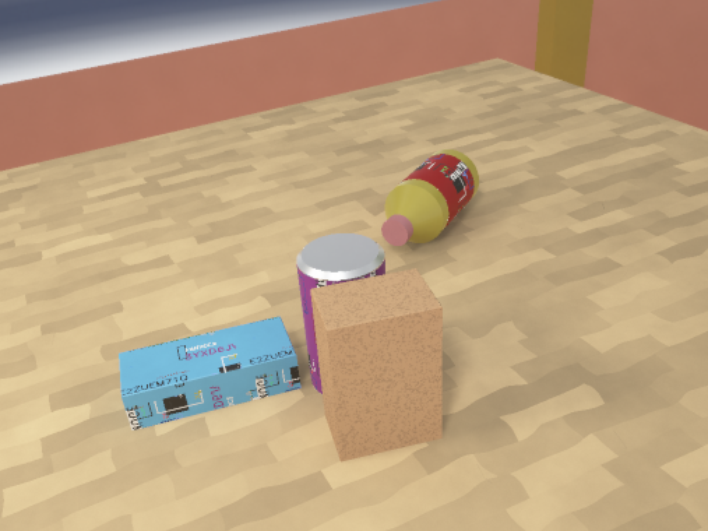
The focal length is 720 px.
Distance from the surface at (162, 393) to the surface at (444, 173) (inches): 15
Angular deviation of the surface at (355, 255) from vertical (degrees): 90
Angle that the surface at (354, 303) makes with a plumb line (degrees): 90
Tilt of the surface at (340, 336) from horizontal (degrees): 89
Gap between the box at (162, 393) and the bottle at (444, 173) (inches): 7
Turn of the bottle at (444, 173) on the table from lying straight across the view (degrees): 61
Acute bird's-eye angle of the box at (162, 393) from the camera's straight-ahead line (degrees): 75
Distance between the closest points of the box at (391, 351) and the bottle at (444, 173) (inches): 8
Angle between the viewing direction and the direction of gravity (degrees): 59
